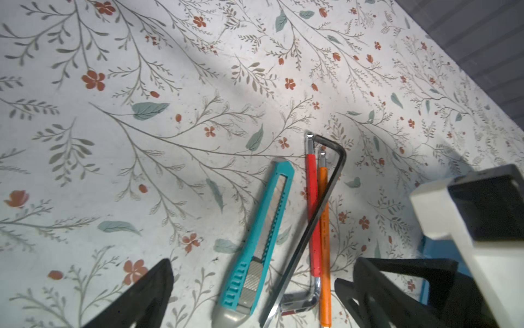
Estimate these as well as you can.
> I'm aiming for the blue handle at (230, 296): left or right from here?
left
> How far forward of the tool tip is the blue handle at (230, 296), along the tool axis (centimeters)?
4
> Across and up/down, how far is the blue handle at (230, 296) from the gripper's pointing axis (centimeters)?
left: 3, down: 8
